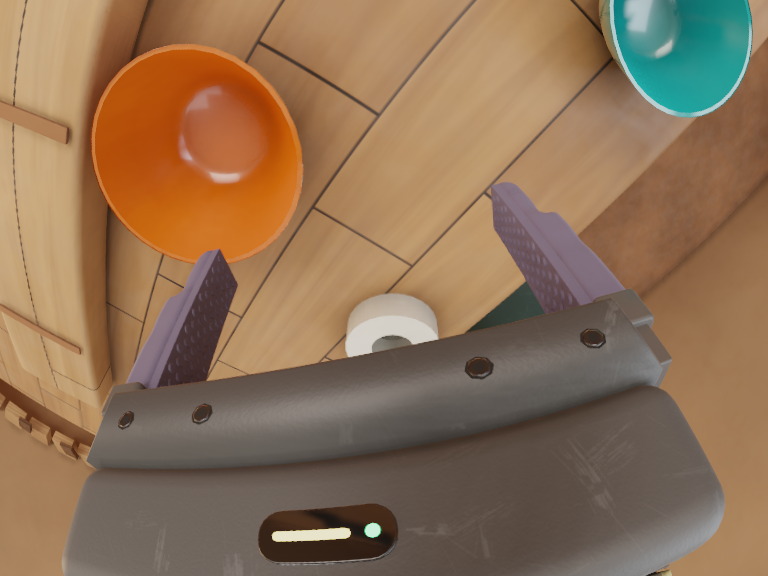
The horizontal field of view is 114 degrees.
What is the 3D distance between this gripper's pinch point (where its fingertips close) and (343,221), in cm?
12.8

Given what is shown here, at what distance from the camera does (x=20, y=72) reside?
137 millimetres

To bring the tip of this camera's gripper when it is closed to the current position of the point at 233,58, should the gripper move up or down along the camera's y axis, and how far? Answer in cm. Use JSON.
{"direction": "up", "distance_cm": 8.3}

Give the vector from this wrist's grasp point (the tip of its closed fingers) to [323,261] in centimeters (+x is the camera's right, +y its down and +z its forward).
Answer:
(-3.6, 0.0, 14.7)

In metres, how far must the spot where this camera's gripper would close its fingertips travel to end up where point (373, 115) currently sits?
0.113

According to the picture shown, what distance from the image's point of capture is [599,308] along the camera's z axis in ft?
0.208

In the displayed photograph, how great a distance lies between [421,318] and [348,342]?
2.56 inches

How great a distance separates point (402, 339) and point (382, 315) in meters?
0.062

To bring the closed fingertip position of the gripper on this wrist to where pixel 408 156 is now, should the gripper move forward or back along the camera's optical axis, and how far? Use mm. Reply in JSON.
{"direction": "forward", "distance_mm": 91}

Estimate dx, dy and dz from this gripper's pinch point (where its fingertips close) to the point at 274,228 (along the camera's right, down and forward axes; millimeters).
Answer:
(-50, -12, 56)

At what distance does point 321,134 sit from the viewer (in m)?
0.232

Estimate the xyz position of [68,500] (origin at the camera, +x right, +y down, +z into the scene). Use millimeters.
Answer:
(-1773, 1194, 1407)

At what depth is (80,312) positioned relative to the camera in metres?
0.273

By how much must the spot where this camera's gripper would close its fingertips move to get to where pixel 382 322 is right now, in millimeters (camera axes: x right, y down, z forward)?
(10, 48, 153)

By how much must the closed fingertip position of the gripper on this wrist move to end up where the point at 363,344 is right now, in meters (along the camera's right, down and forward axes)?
(-0.006, 0.068, 0.170)

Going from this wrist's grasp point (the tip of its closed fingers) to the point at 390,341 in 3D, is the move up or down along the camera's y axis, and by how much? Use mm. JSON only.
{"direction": "down", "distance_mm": 70}

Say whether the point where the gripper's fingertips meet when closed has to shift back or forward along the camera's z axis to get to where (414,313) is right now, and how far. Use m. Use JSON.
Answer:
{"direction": "forward", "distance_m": 0.155}

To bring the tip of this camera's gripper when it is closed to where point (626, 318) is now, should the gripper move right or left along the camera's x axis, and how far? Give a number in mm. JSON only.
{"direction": "right", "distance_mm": 55}

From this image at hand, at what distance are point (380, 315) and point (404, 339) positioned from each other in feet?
0.200

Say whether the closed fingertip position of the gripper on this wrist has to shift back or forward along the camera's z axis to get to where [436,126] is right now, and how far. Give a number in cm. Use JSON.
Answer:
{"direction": "forward", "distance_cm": 7.7}
